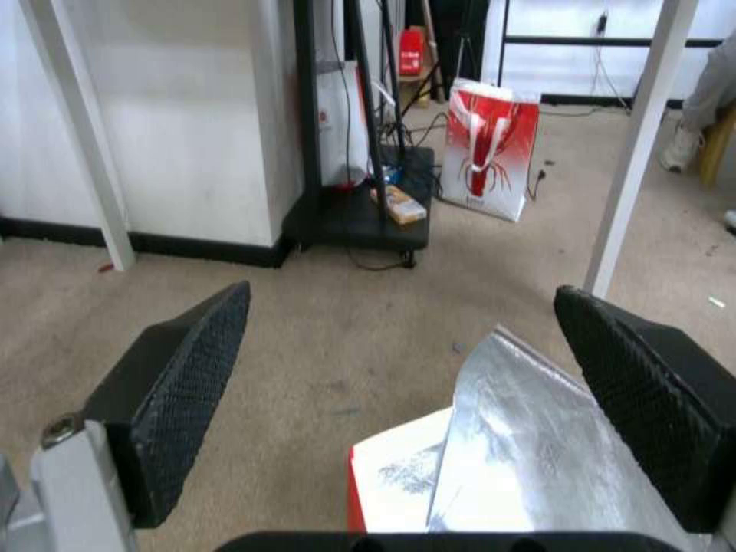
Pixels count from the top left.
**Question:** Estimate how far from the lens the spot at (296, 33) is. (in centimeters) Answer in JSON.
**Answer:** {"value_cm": 89.9}

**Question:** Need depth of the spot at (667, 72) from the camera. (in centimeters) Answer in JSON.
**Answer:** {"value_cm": 58.3}

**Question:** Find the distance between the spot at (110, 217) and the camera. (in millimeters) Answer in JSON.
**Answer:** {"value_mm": 978}

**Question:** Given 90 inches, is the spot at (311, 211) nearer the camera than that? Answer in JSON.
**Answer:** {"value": true}

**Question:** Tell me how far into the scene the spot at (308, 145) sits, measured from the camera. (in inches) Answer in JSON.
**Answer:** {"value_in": 39.5}

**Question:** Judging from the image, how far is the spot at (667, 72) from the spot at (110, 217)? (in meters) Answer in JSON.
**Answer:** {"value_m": 1.220}

